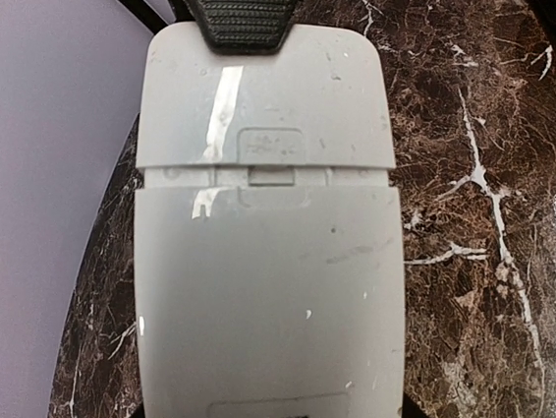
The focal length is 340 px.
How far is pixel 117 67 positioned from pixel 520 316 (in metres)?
0.790

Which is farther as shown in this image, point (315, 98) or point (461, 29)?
point (461, 29)

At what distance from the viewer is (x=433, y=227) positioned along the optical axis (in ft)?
0.829

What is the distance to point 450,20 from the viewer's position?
32.7 centimetres

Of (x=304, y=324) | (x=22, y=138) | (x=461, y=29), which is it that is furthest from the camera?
(x=22, y=138)

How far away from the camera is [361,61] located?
72mm

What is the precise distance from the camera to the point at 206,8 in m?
0.062

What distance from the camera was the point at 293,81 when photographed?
0.227 ft

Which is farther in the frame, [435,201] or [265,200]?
[435,201]

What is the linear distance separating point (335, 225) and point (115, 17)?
0.811 meters

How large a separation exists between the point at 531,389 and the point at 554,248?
0.104m

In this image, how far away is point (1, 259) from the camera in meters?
0.422

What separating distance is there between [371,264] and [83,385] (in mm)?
514

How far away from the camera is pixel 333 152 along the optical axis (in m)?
0.068

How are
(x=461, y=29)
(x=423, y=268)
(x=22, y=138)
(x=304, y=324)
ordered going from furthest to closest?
(x=22, y=138)
(x=461, y=29)
(x=423, y=268)
(x=304, y=324)

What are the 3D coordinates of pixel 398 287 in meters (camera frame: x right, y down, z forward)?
(0.025, 0.016, 0.065)

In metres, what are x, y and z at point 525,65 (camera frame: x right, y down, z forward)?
(0.250, -0.144, 0.255)

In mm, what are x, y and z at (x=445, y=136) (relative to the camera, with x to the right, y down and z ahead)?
(154, -66, 278)

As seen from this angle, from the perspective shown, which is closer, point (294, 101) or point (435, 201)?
point (294, 101)

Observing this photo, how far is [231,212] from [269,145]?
0.051ft

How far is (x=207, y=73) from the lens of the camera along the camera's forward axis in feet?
0.218

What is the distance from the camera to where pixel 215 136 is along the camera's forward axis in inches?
2.57

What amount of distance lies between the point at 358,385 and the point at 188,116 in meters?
0.064
